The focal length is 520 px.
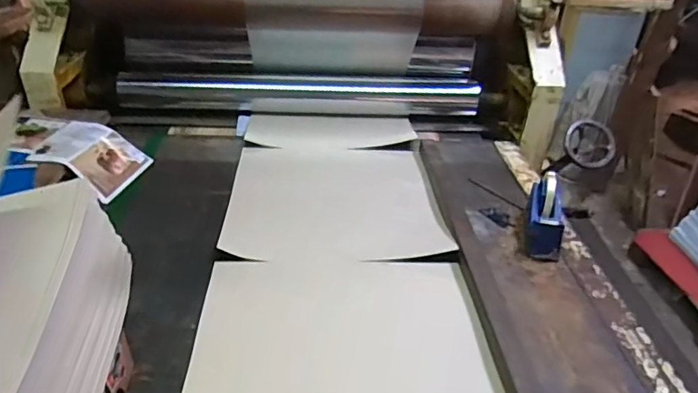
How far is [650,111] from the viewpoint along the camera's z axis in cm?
233.9

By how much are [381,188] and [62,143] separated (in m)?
0.714

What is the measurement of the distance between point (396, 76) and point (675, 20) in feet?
4.454

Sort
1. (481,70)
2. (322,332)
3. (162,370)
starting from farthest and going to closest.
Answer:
1. (481,70)
2. (322,332)
3. (162,370)

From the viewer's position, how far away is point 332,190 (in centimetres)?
117.8

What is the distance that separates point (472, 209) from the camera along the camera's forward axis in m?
1.145

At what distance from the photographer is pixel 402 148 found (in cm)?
137.6

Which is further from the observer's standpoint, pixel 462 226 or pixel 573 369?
pixel 462 226

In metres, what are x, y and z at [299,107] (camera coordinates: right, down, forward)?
(-0.145, -0.260, 1.536)

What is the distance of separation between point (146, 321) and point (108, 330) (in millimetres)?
231

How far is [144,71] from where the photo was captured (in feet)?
4.837

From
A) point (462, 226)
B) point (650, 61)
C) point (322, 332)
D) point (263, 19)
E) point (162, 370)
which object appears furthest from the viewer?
point (650, 61)

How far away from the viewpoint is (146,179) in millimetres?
1174

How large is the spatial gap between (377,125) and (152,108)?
652 mm

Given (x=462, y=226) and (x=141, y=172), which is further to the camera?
(x=141, y=172)

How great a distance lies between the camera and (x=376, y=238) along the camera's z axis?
1.020m

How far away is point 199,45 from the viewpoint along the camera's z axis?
142.9cm

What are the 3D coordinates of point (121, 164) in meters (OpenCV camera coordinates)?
(-0.513, -0.071, 1.170)

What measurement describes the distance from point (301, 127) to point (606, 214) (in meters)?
1.861

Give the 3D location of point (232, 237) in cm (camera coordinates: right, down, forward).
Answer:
(-22.2, 7.8, 99.2)

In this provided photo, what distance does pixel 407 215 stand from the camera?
110.1 centimetres

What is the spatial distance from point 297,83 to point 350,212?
57.2cm

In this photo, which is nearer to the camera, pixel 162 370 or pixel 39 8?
pixel 162 370
